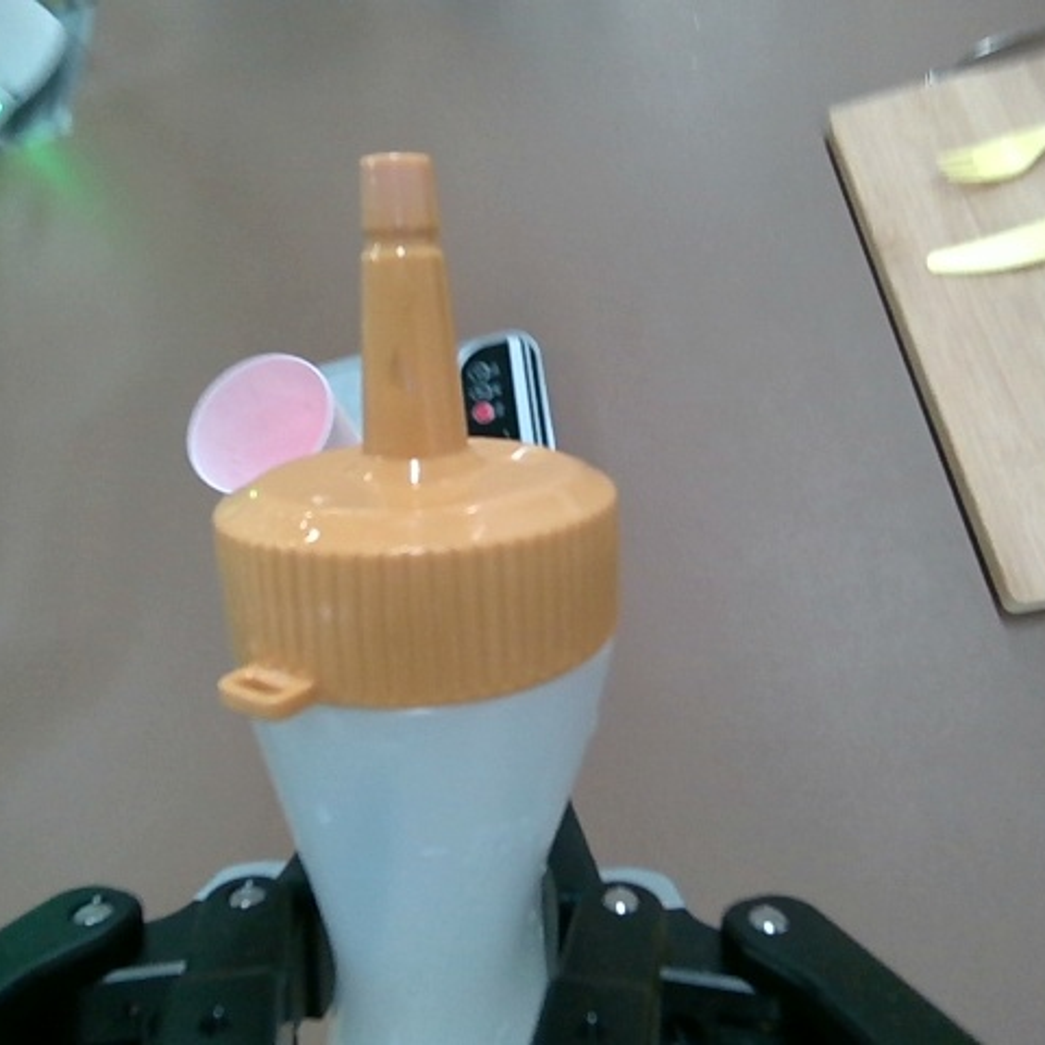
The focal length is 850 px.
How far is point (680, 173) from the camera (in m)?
0.558
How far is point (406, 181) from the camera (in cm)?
9.6
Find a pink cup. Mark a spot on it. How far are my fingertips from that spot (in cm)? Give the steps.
Where the fingertips would meet: pixel (461, 833), depth ≈ 16.4 cm
Pink cup: pixel (273, 412), depth ≈ 40.9 cm
Forward = object depth − fingertip depth = 40.9 − 16.4 = 24.5 cm
Right of the fingertips ≈ -10.8 cm
Down from the fingertips ≈ -11.5 cm
Straight-line distance = √(forward² + right² + down²) = √(24.5² + (-10.8)² + (-11.5)²) = 29.1 cm
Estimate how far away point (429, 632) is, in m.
0.088
